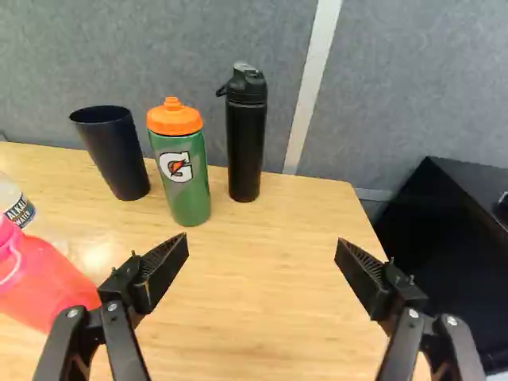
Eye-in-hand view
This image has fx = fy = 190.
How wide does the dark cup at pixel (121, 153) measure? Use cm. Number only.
8.4

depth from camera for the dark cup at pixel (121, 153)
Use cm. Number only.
33.4

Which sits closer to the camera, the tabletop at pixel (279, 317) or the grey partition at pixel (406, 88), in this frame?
tabletop

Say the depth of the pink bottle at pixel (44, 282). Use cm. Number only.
17.1

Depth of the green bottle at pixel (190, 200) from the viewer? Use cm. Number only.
32.4

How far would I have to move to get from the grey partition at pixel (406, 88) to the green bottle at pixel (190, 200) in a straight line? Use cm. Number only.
50.4

